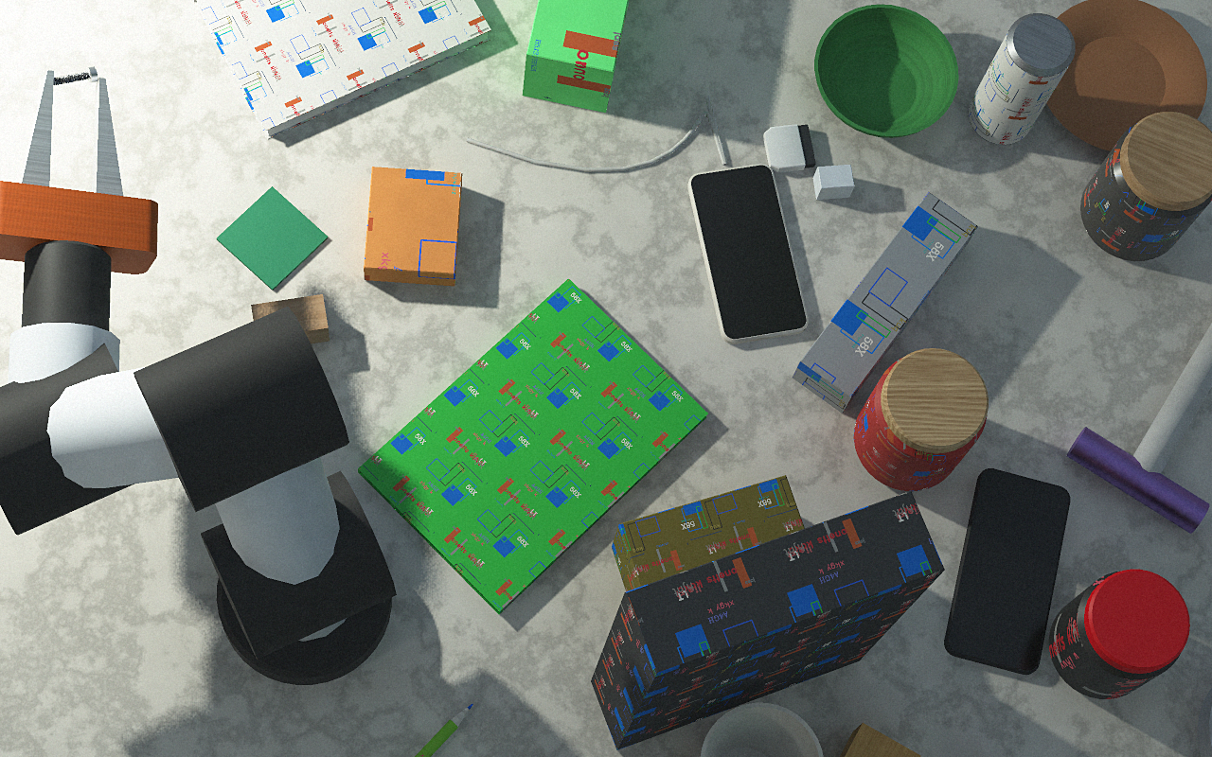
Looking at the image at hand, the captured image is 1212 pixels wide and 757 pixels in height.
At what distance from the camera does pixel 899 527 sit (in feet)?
4.638

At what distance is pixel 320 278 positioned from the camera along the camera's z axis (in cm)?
174.5

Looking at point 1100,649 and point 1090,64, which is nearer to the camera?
point 1100,649

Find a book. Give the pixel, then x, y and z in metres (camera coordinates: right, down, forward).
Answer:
[532,445], at (-0.055, 0.050, 1.705)

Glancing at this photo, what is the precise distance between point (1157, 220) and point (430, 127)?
1.869ft

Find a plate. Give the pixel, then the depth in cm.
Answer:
(1126,70), 185.3 cm

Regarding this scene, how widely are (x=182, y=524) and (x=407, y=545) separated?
167 millimetres

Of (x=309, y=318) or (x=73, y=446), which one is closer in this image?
(x=73, y=446)

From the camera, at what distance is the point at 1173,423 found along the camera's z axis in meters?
1.736

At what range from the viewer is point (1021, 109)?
69.25 inches

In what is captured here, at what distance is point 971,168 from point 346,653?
25.03 inches

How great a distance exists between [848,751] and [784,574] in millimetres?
274

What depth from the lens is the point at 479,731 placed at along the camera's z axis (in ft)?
5.395

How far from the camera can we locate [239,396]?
4.498ft

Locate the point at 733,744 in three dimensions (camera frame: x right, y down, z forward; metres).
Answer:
(0.092, 0.266, 1.640)

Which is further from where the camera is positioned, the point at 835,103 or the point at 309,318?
the point at 835,103

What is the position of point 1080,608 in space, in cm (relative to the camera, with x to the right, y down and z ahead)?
(34.1, 16.6, 162.2)

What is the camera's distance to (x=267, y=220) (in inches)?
69.02

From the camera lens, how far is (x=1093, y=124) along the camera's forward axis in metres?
1.828
